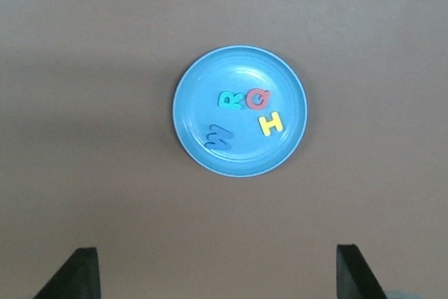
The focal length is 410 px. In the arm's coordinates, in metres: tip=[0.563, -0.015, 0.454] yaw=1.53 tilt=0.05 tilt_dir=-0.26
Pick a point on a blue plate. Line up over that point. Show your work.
Blue plate: at (239, 99)
Where the gripper would land: (238, 93)
Offset right in the image ~ 0.001 m
Offset up in the image ~ -0.010 m
Image right, in the arm's axes = (cos(yaw), sin(yaw)) = (cos(1.53), sin(1.53)) = (0.041, 0.999)
Image up, in the arm's axes = (-sin(yaw), cos(yaw)) = (-0.999, 0.041)
Move = offset right * image right + offset up * image up = 0.001 * (0.041, 0.999) + (-0.010) * (-0.999, 0.041) = (0.010, 0.001) m
Target = tip + move = (0.563, -0.015) + (0.010, 0.001) = (0.573, -0.014) m
Length of the move = sqrt(0.010**2 + 0.001**2) = 0.010 m
Lined up to begin with (within 0.02 m)? 0.010 < 0.02, so yes
